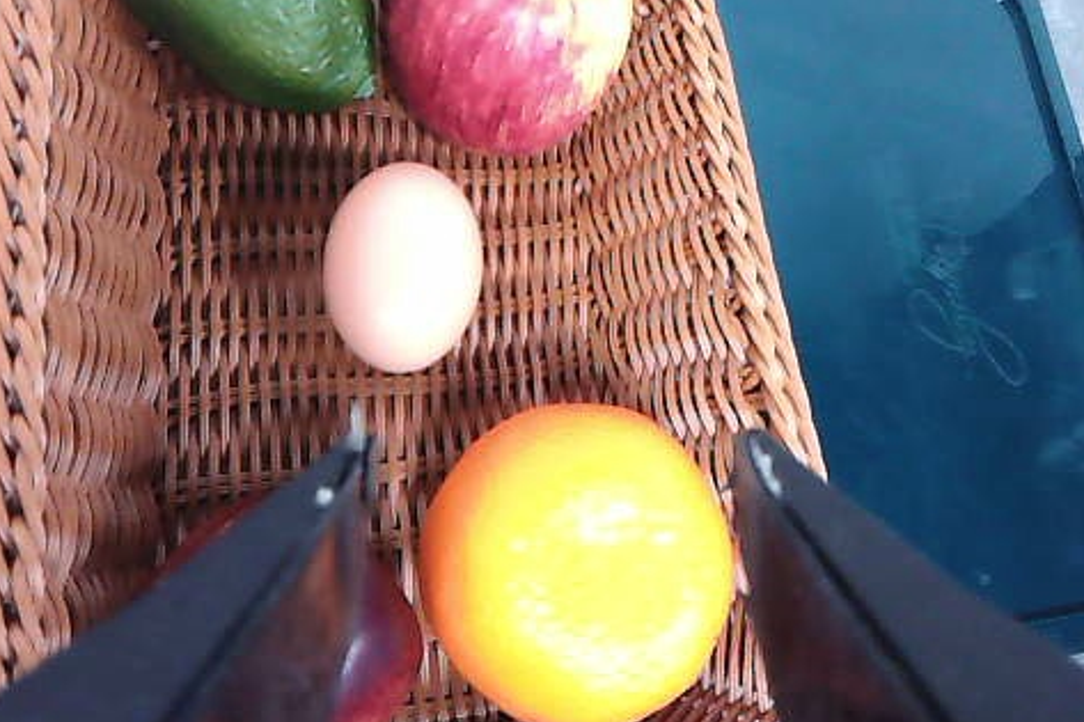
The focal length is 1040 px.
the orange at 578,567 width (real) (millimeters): 75
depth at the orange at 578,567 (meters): 0.239
